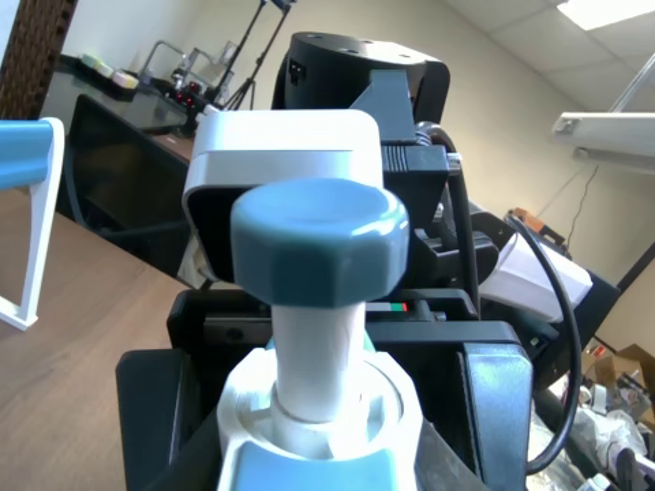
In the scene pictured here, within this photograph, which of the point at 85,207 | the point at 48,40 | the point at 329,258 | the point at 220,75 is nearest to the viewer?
the point at 329,258

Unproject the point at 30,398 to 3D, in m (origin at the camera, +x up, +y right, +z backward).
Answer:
(-0.181, -0.349, -0.496)

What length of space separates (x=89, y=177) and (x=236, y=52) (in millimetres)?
2420

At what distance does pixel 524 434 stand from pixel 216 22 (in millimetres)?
3871

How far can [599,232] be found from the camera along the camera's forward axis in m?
4.381

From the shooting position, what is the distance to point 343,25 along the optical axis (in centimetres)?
385.1

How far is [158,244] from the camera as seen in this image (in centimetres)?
112.7

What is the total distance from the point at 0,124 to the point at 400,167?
48.2cm

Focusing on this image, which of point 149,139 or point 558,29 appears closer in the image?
point 149,139

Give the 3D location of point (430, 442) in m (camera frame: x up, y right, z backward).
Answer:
(-0.033, 0.017, -0.075)

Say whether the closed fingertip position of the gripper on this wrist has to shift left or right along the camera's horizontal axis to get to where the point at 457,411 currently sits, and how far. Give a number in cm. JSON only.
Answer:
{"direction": "right", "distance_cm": 4.3}

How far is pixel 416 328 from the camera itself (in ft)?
0.486

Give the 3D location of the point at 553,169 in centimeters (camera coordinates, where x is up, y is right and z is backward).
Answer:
(72.8, 216.3, -436.3)

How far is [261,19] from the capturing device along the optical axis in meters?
3.429

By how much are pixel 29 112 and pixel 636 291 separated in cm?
454.6

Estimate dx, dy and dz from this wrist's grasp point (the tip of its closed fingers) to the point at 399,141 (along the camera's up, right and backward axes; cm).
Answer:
(6.0, 2.1, -0.5)

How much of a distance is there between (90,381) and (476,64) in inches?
169.44

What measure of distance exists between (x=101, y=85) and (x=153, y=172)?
1.342m

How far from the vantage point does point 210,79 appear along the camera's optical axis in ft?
10.690

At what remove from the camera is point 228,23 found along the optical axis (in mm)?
3424

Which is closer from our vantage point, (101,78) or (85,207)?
(85,207)

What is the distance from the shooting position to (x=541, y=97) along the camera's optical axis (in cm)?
423.3

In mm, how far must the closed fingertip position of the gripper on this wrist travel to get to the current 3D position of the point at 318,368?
31

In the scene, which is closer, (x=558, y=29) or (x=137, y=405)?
(x=137, y=405)

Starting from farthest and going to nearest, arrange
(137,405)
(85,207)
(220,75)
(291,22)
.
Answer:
1. (291,22)
2. (220,75)
3. (85,207)
4. (137,405)

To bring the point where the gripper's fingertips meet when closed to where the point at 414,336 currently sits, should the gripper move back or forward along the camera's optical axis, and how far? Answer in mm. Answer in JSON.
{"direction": "forward", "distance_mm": 46}

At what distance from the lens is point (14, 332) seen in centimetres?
56.3
